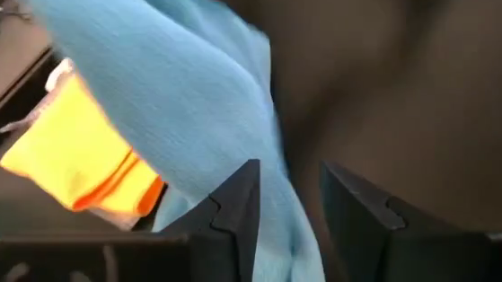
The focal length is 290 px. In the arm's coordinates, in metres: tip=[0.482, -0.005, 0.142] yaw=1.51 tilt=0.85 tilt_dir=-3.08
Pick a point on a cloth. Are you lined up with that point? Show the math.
Cloth: pixel (71, 154)
Going straight down, the gripper lands at: (303, 229)
Gap right in the image ≈ -0.210 m
Gap up in the image ≈ 0.066 m
Image right, in the arm's axes = (cos(yaw), sin(yaw)) = (cos(1.51), sin(1.51)) = (0.061, 0.998)
Image up, in the arm's axes = (-sin(yaw), cos(yaw)) = (-0.998, 0.061)
Move = gap right · image right + gap up · image up = -0.210 · (0.061, 0.998) + 0.066 · (-0.998, 0.061) = (-0.079, -0.206) m
Target = tip + move = (0.482, -0.005) + (-0.079, -0.206) = (0.403, -0.211) m
Length of the move = √((-0.079)² + (-0.206)²) = 0.221 m
Lined up (within 0.02 m)? 0.221 ≥ 0.02, so no
